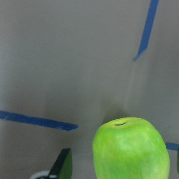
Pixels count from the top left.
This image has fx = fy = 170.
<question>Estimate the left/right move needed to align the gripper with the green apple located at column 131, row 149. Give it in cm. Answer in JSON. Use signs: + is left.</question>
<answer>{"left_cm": -0.7}</answer>
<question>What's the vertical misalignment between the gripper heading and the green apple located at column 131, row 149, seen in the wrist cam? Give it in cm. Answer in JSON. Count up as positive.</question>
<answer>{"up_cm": 0.3}</answer>
